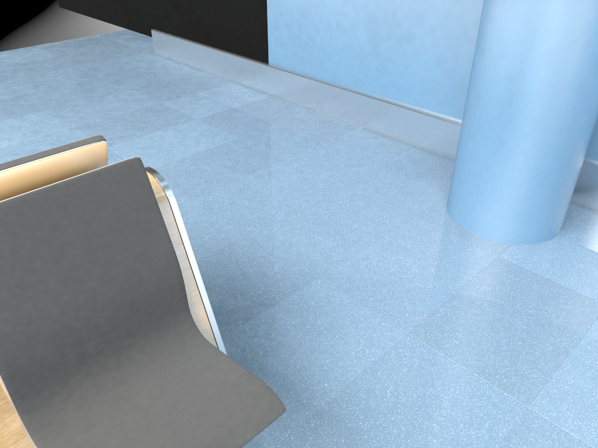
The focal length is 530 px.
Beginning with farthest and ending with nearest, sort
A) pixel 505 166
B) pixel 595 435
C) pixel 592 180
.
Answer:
pixel 592 180, pixel 505 166, pixel 595 435

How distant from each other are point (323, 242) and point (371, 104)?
150cm

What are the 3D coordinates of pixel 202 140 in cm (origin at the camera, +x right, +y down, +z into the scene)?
(-67, -58, 365)

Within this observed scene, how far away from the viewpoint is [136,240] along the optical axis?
53.9 inches

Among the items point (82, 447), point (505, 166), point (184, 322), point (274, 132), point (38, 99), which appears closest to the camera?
point (82, 447)

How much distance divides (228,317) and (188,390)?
2.64 feet

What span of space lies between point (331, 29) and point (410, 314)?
238 centimetres

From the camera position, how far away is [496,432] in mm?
1700

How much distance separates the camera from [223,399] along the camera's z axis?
1312 millimetres

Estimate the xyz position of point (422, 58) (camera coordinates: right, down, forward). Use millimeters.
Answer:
(775, -1041, 3316)

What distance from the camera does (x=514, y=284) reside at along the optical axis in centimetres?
233

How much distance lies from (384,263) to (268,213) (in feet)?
2.37

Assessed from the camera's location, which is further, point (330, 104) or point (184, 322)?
point (330, 104)

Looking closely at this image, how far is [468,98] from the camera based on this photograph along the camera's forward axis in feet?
8.23

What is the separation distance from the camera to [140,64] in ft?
17.1

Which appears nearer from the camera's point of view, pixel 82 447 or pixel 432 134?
pixel 82 447

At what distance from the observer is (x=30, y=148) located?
11.6 ft

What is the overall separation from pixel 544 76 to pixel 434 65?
118cm

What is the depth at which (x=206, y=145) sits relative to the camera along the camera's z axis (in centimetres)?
358

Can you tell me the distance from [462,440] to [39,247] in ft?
4.49

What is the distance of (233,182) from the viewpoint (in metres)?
3.14

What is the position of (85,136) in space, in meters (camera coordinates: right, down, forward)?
(-1.51, -0.62, 3.72)
